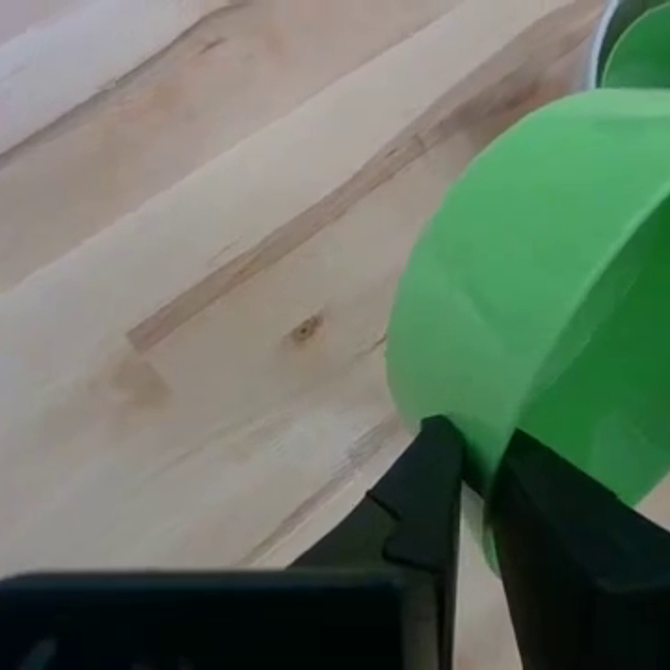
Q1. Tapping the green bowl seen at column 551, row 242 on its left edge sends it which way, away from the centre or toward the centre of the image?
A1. away from the centre

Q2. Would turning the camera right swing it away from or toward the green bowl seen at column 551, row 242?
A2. toward

